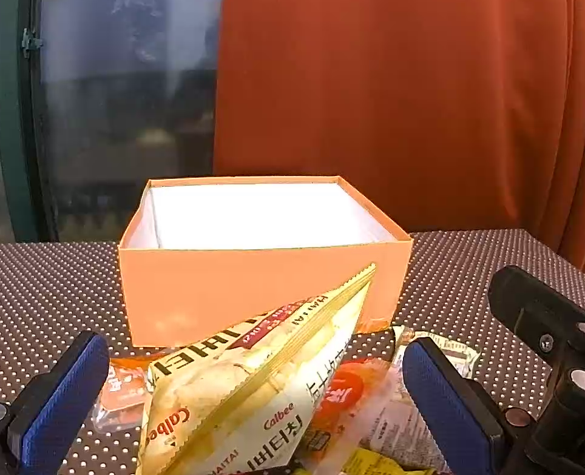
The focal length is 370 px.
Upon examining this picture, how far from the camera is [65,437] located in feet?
0.219

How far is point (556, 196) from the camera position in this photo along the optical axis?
657 mm

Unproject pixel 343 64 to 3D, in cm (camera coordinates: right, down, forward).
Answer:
(7.7, -24.8, 49.1)

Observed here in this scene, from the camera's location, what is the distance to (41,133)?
0.585 meters

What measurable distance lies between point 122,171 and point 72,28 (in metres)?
0.312

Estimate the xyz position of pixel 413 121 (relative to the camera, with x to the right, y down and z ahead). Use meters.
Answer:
(0.198, -0.184, 0.555)

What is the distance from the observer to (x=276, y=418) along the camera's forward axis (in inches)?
6.59

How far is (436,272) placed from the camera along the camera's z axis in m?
0.530

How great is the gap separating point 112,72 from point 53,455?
0.695 m

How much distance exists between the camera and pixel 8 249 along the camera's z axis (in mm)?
480

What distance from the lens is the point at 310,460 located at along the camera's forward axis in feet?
0.723

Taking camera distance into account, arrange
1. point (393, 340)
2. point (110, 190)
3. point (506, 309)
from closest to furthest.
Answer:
point (506, 309) < point (393, 340) < point (110, 190)

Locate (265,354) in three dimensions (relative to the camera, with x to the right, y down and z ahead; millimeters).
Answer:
(-12, 57, 176)

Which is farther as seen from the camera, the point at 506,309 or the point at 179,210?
the point at 179,210

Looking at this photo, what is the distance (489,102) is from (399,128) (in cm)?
19.7

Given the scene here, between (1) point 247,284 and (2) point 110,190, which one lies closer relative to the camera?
(1) point 247,284

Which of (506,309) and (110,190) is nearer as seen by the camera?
(506,309)

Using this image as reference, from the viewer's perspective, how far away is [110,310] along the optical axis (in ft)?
1.266

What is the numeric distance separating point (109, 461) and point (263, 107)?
0.460m

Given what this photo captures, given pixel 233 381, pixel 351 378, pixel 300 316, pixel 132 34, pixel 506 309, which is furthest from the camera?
pixel 132 34

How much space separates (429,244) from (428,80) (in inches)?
10.74

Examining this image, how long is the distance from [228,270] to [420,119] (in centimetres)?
42.6

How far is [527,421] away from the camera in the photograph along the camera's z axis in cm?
6.8
